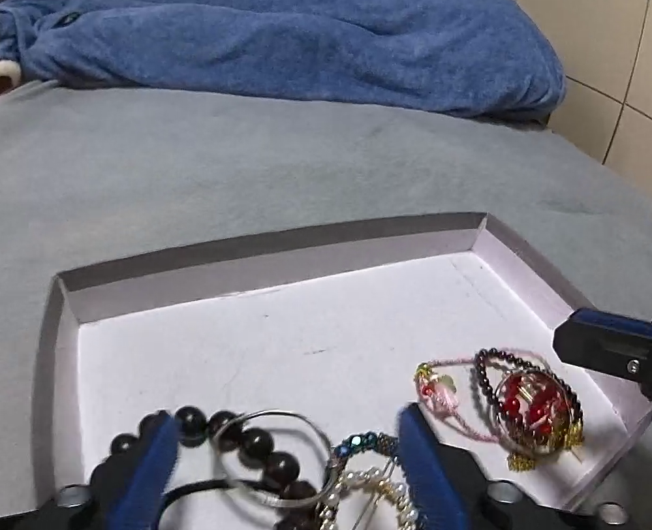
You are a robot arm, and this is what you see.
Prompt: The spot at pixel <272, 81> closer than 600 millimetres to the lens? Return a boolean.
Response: False

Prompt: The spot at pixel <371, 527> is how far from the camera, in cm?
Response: Roughly 12.9 centimetres

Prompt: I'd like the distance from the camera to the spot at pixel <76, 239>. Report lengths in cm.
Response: Roughly 25.5 centimetres

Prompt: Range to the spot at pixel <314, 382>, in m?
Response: Roughly 0.186 metres

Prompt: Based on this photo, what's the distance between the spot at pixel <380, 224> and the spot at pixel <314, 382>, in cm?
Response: Roughly 11.3 centimetres

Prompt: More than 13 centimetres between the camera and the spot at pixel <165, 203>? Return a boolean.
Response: True

